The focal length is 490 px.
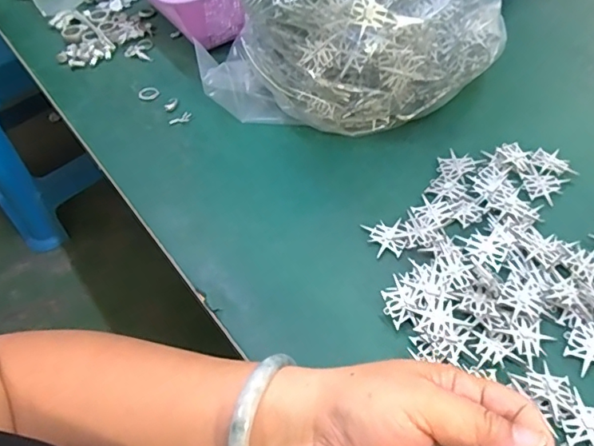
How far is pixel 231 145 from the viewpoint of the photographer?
0.470 metres

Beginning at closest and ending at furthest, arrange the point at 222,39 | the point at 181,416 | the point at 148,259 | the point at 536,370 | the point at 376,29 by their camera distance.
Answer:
the point at 181,416 < the point at 536,370 < the point at 376,29 < the point at 222,39 < the point at 148,259

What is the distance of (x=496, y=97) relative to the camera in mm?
483

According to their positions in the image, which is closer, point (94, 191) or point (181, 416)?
point (181, 416)

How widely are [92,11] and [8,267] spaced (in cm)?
91.7

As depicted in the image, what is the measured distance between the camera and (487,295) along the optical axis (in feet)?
1.108

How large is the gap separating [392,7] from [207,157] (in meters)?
0.210

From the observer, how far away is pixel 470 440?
206mm

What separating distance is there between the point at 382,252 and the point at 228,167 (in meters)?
0.165

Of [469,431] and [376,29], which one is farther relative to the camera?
[376,29]

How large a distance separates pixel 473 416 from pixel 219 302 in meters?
0.206

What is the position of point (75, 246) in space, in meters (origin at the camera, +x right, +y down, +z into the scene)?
(-0.564, 0.060, 1.260)

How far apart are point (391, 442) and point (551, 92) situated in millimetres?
411

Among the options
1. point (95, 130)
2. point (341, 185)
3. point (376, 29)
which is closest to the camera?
point (376, 29)

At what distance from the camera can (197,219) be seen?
16.48 inches

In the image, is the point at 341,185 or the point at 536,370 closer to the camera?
the point at 536,370

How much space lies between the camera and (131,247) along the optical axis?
1.235 meters

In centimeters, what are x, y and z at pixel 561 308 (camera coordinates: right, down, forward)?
(18.2, 5.9, 33.1)

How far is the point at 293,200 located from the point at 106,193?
37.38 inches

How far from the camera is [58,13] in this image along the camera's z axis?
0.624 meters

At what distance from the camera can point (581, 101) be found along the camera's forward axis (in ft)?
1.545

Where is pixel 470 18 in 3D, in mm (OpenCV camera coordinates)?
(155, -182, 434)

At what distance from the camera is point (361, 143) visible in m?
0.463
